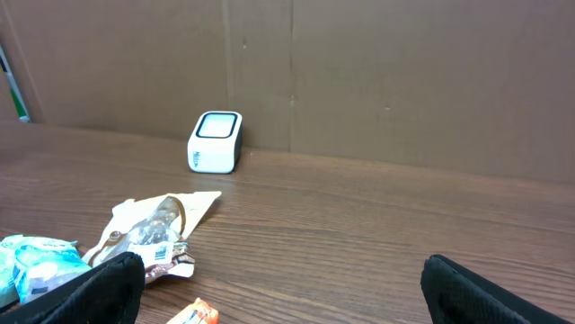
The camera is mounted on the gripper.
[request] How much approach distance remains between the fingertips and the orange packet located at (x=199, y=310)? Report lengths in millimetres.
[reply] 91
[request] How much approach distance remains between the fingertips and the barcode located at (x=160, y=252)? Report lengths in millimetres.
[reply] 169
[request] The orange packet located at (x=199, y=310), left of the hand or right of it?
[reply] left
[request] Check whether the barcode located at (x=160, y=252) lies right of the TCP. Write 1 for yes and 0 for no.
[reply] 0
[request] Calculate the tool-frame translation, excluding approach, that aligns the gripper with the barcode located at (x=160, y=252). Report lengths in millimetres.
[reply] left by 135, down by 147
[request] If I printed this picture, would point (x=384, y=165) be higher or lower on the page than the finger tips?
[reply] higher
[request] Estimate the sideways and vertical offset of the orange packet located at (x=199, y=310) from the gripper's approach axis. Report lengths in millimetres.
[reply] left by 70, down by 136
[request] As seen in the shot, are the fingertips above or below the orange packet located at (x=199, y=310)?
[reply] above
